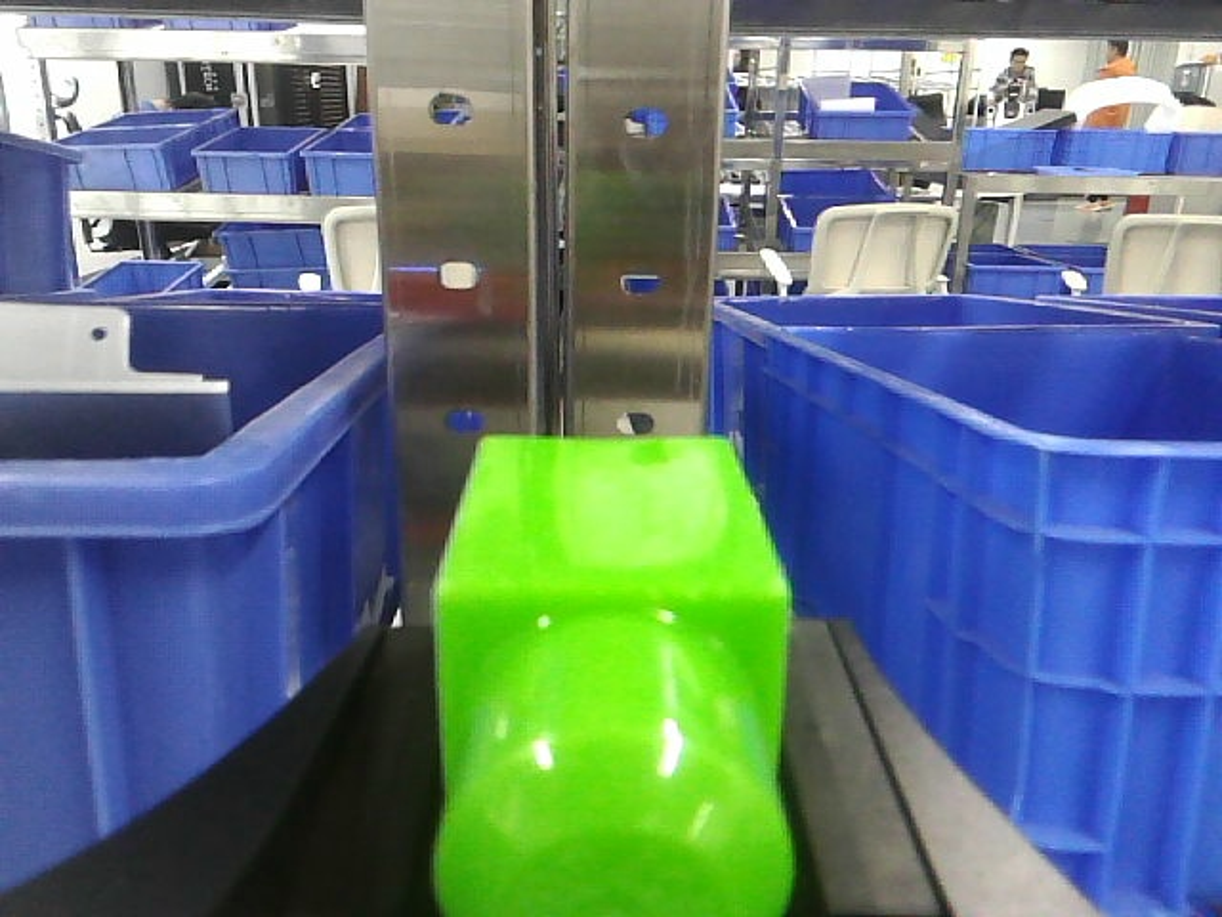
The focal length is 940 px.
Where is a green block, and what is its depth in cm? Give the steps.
Location: (613, 593)
Endpoints: (440, 677), (783, 677)
Apparent span = 783 - 440 = 343 px
True span ≈ 3.2 cm
Distance from the camera = focal length × true span / apparent span = 940 × 3.2 / 343 = 8.8 cm
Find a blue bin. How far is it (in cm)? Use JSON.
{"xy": [180, 591], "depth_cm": 24.7}
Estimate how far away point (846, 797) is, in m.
0.083
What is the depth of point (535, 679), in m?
0.081
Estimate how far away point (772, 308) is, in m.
1.032
